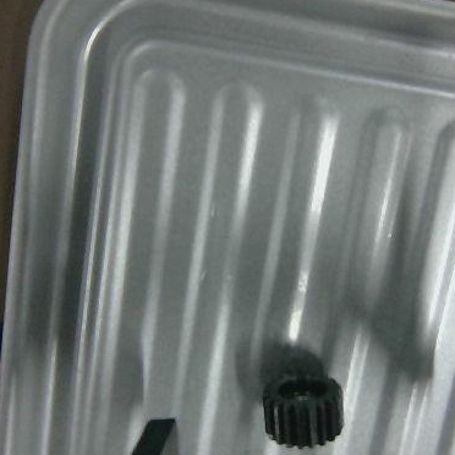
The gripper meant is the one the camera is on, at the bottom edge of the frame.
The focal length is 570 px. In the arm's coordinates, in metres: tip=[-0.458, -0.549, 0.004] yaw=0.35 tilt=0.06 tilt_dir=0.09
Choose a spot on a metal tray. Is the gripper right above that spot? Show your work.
Metal tray: pixel (417, 191)
Going straight down, the gripper lands at: (333, 433)
Error right in the picture ≈ 0.027 m
Error up in the picture ≈ 0.067 m
Picture right, in the arm's axes = (cos(yaw), sin(yaw)) = (cos(0.35), sin(0.35)) = (0.939, 0.343)
Picture up, in the arm's axes = (-sin(yaw), cos(yaw)) = (-0.343, 0.939)
Move = error right × picture right + error up × picture up = 0.027 × (0.939, 0.343) + 0.067 × (-0.343, 0.939) = (0.002, 0.072) m
New position = tip + move = (-0.458, -0.549) + (0.002, 0.072) = (-0.456, -0.477) m
Distance to move = √(0.002² + 0.072²) = 0.072 m
Lined up (within 0.02 m)? 0.072 ≥ 0.02, so no
